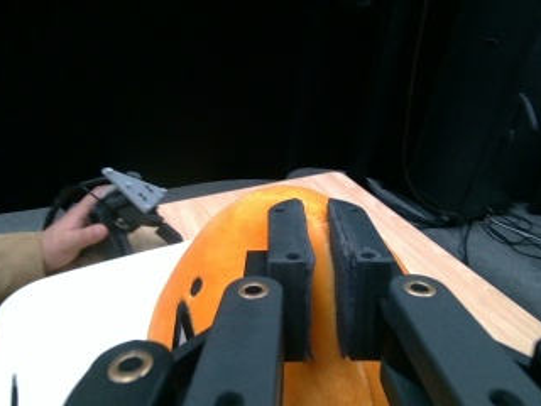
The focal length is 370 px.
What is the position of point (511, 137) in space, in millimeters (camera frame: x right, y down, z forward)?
(1056, -285, 1569)

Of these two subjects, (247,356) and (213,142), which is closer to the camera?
(247,356)

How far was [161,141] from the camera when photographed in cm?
147.7

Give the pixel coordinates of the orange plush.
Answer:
(220, 246)

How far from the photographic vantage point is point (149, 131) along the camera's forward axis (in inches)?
56.49

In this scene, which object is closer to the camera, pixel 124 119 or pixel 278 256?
pixel 278 256

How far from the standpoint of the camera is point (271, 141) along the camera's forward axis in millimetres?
1691

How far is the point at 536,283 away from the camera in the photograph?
1.56 m

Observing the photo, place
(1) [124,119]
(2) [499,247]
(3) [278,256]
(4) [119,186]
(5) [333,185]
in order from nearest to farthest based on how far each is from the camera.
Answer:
(3) [278,256] < (4) [119,186] < (5) [333,185] < (1) [124,119] < (2) [499,247]

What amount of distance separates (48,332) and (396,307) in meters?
0.36

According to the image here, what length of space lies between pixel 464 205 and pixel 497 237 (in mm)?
320

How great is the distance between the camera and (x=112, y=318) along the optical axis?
1.181 ft

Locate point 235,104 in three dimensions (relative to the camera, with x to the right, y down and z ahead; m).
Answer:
(-0.142, -0.408, 1.523)

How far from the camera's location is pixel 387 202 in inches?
74.62

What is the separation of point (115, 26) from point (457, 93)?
1.33m

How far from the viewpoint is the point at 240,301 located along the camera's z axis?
0.216 feet

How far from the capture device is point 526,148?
5.618ft

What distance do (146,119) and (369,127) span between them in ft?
3.30
